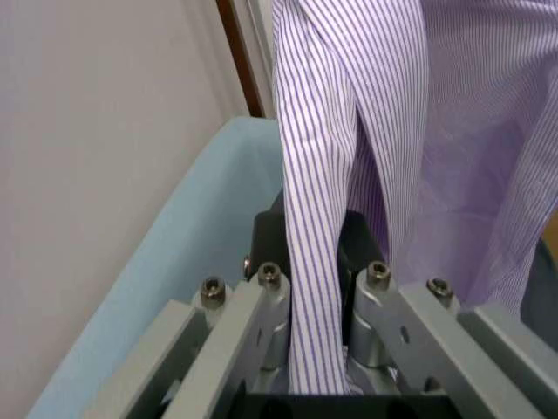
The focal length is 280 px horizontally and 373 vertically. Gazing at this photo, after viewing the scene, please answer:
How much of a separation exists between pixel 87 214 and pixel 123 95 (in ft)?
0.635

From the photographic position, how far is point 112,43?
21.27 inches

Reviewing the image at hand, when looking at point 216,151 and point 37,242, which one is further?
point 216,151

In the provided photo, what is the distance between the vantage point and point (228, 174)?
68.5 centimetres

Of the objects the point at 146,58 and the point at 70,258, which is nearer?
the point at 70,258

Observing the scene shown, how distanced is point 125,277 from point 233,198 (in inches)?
10.38

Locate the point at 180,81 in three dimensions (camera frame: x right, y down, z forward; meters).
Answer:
(-0.246, -0.249, 0.722)

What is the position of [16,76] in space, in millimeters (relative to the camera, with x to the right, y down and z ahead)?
(-362, -141, 392)

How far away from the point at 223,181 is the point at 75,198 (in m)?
0.295

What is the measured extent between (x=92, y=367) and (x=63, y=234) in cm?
16.3

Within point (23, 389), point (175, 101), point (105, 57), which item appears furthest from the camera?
point (175, 101)

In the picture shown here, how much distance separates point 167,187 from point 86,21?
0.280 meters

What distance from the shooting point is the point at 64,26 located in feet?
1.488

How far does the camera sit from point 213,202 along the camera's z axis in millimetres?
632

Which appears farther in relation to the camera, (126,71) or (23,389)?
(126,71)

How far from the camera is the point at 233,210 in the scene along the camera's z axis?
2.185 ft

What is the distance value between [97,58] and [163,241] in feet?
0.904

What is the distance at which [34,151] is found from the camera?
0.410 m

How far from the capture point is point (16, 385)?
378mm

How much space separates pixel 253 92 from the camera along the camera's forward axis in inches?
32.80

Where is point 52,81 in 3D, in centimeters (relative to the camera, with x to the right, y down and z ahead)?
(-34.7, -15.1, 43.5)

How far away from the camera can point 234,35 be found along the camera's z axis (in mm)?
762

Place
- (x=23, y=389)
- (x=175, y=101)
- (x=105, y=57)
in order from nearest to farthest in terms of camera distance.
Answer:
(x=23, y=389) < (x=105, y=57) < (x=175, y=101)
